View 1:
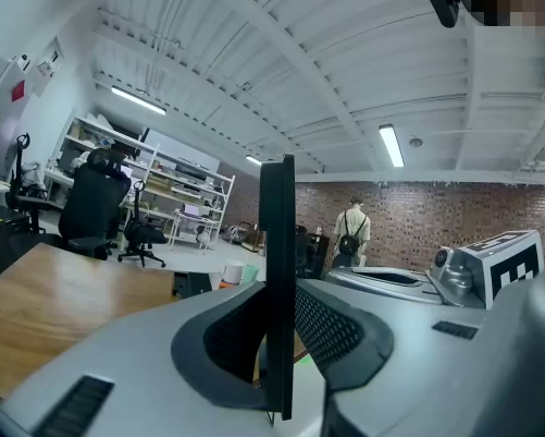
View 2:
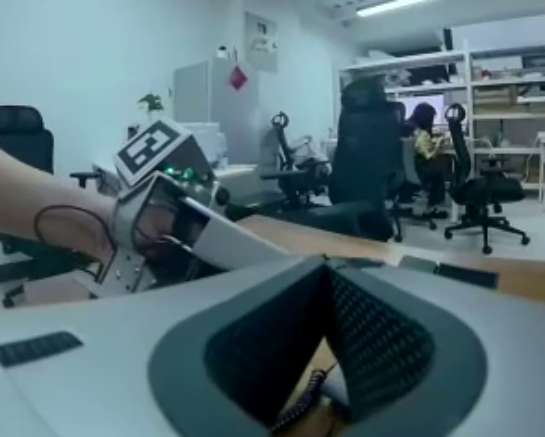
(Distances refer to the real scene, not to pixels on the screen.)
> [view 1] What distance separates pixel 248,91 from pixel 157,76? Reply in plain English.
Pixel 248,91 and pixel 157,76 sit about 1.66 m from each other.
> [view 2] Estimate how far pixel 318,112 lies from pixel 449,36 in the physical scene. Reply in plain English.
distance from pixel 449,36 to pixel 318,112 is roughly 2.73 m
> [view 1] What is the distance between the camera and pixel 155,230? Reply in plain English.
The distance from the camera to pixel 155,230 is 2.14 m.
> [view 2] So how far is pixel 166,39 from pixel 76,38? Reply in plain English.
Going straight from pixel 166,39 to pixel 76,38 covers 0.73 m.
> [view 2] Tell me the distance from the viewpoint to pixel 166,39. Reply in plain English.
Pixel 166,39 is at a depth of 2.03 m.
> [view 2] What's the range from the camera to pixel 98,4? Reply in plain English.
The range from the camera to pixel 98,4 is 1.60 m.
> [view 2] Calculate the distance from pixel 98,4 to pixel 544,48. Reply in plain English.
The 3D distance between pixel 98,4 and pixel 544,48 comes to 4.51 m.
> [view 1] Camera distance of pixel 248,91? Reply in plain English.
Looking through the camera, pixel 248,91 is about 2.04 m away.
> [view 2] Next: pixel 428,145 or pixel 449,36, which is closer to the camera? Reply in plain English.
Of pixel 449,36 and pixel 428,145, the one nearer the lens is pixel 428,145.
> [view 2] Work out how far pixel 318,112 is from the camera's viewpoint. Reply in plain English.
The distance from the camera to pixel 318,112 is 3.29 m.
